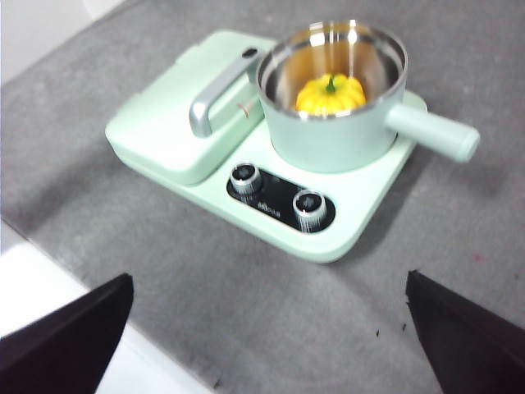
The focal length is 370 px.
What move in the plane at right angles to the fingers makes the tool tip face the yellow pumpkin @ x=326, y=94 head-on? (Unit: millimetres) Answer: right by 65 and up by 27
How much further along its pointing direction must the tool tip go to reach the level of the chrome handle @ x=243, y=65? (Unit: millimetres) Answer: 368
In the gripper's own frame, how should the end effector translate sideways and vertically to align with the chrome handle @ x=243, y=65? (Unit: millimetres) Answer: left by 31 and up by 57
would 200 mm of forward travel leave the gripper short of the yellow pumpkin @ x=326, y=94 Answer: yes
